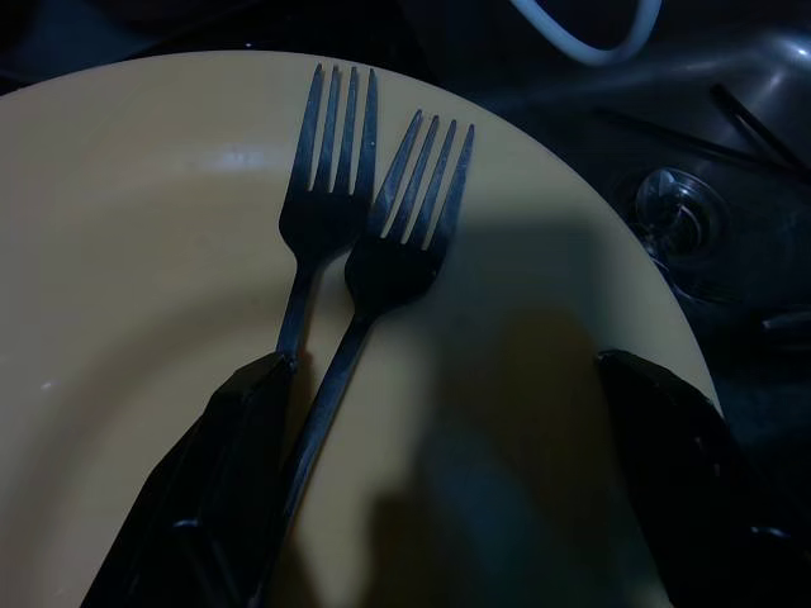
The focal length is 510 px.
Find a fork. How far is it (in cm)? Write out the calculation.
Location: (322, 221)
Opposite edges: (285, 201), (364, 220)
Size in pixels = sqrt((364 - 285)**2 + (220 - 201)**2) = 81 px
True size ~ 2.1 cm
Depth = focal length * true size / size in pixels = 510 * 2.1 / 81 = 13.2 cm
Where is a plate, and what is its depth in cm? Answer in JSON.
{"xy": [465, 480], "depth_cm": 10.1}
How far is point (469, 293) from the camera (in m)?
0.12
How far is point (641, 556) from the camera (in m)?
0.09
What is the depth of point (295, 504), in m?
0.10
